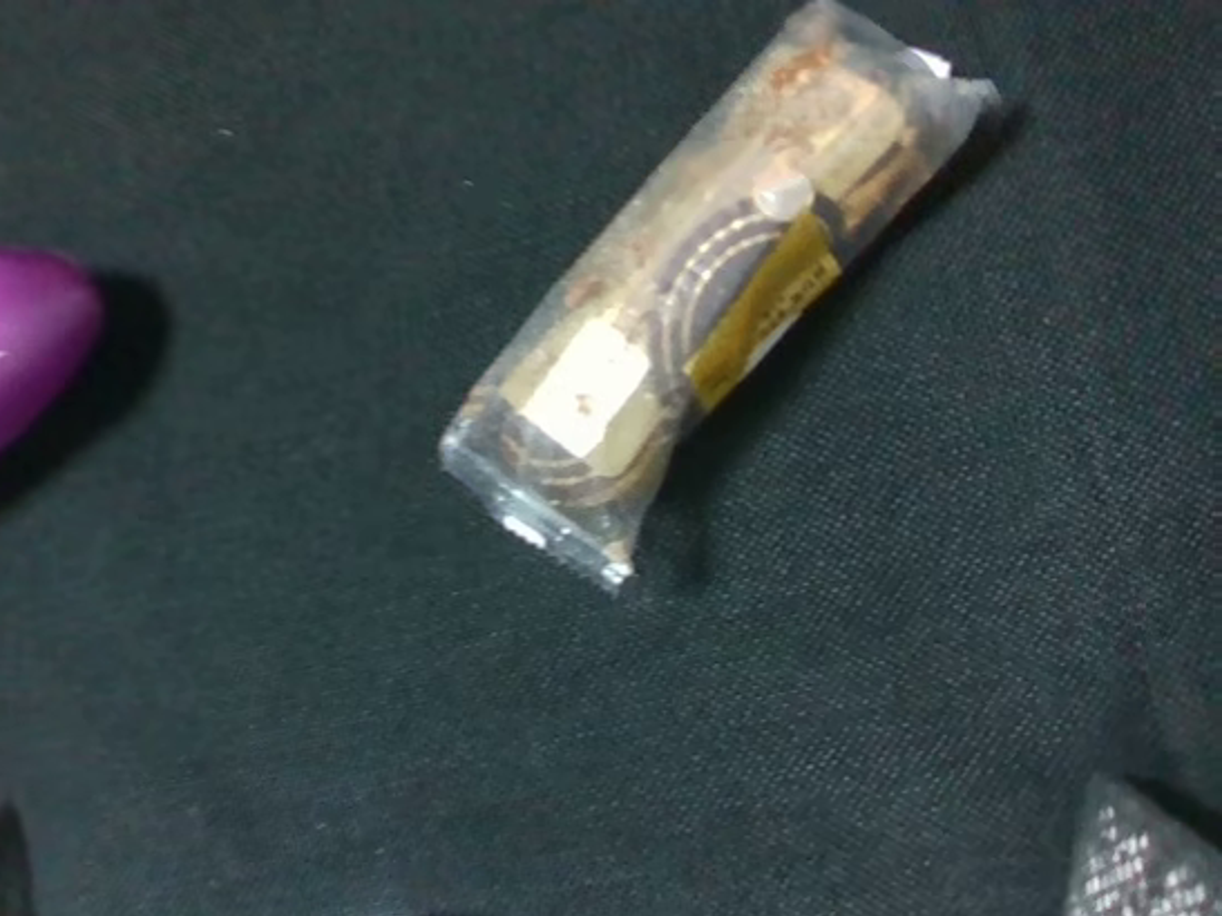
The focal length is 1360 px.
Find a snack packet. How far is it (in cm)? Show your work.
Pixel: (720, 289)
Edges: (508, 533), (908, 43)
Size in the image = sqrt((908 - 508)^2 + (533 - 43)^2) = 633 px
Real size: about 13.2 cm
Distance from the camera = focal length * real size / size in the image = 1360 * 13.2 / 633 = 28.4 cm
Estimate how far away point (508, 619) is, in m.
0.313
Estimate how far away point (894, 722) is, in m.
0.296
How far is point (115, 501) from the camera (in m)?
0.335
